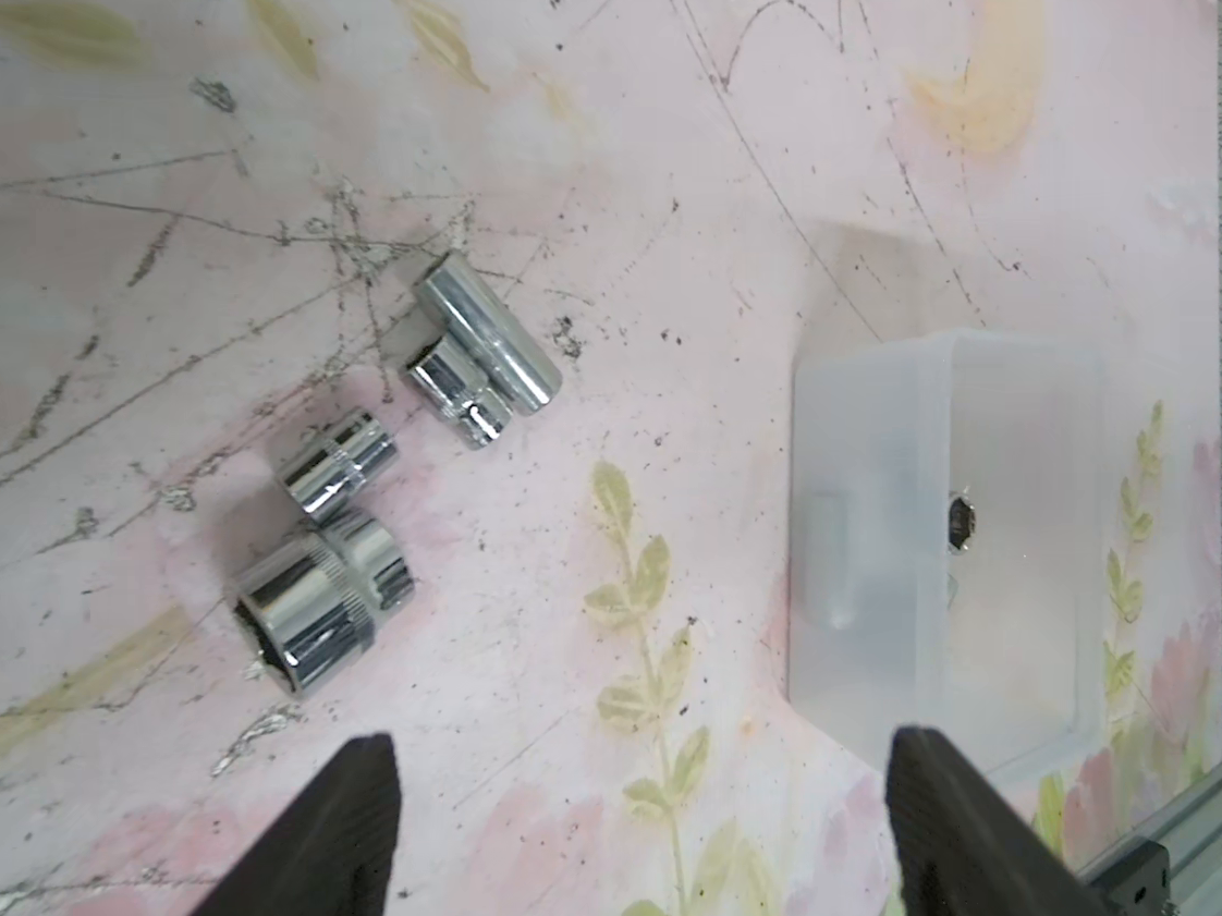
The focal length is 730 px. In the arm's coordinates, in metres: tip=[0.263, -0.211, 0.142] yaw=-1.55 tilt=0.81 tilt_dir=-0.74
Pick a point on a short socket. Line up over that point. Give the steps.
Short socket: at (326, 474)
Going straight down, the gripper lands at: (401, 617)
Gap right in the picture ≈ -0.016 m
Gap up in the picture ≈ 0.032 m
Picture right, in the arm's axes = (cos(yaw), sin(yaw)) = (cos(-1.55), sin(-1.55)) = (0.021, -1.000)
Picture up, in the arm's axes = (-sin(yaw), cos(yaw)) = (1.000, 0.021)
Move = gap right · picture right + gap up · picture up = -0.016 · (0.021, -1.000) + 0.032 · (1.000, 0.021) = (0.032, 0.017) m
Target = tip + move = (0.263, -0.211) + (0.032, 0.017) = (0.295, -0.194) m
Length of the move = √(0.032² + 0.017²) = 0.036 m
Lined up to begin with (within 0.02 m)? 0.036 ≥ 0.02, so no
